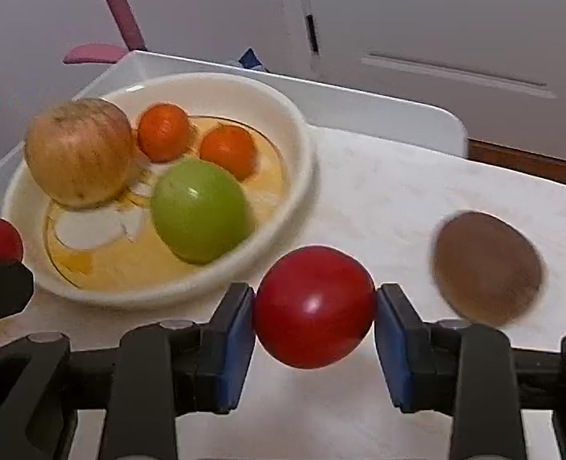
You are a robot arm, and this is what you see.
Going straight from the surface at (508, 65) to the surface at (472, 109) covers 0.175 m.
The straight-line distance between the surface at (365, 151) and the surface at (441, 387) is 0.299 m.
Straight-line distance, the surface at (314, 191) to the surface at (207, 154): 0.071 m.
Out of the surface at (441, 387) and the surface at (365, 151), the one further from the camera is the surface at (365, 151).
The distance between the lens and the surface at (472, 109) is 1.408 m.
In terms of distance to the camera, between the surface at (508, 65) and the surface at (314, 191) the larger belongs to the surface at (508, 65).
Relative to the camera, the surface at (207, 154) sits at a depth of 0.373 m.
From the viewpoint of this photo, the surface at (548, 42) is 1.156 m away.
